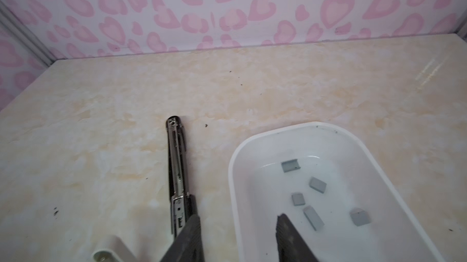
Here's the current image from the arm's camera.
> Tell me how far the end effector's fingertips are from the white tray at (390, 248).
From the end effector fingertips to the white tray it is 8 inches.
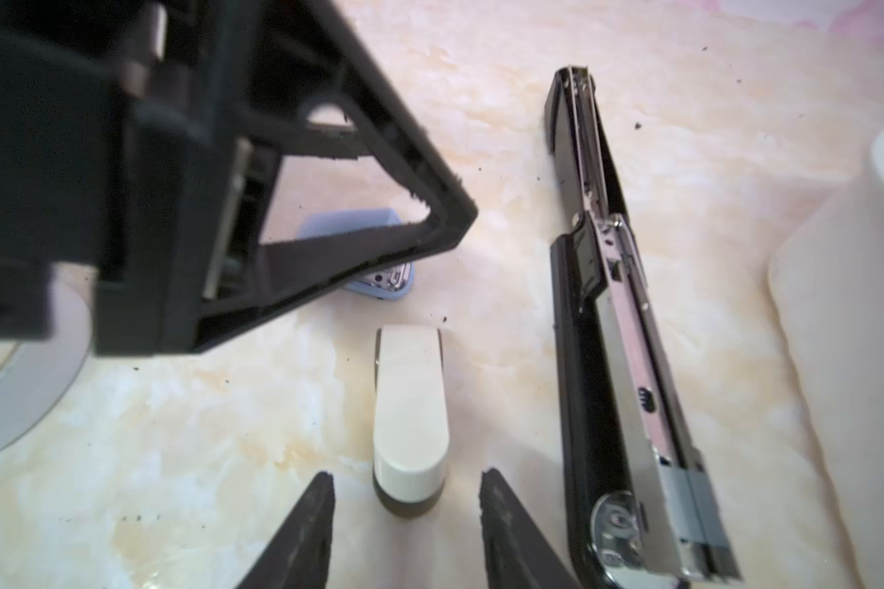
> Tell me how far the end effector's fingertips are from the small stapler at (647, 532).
From the end effector fingertips to the small stapler at (647, 532) it is 3 inches.
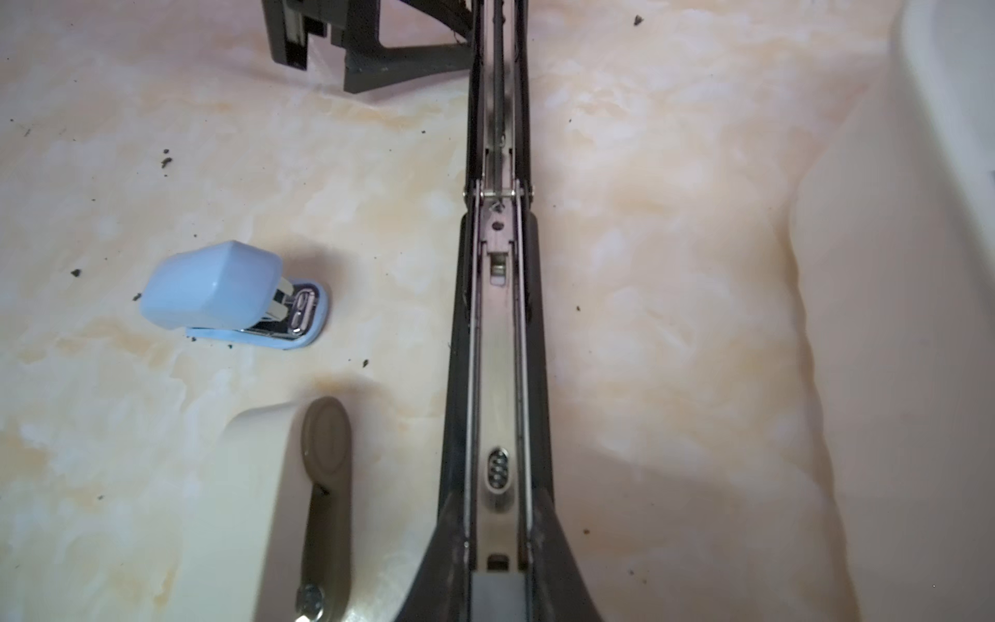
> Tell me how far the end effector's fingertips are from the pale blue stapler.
From the end effector fingertips to the pale blue stapler it is 4 inches.
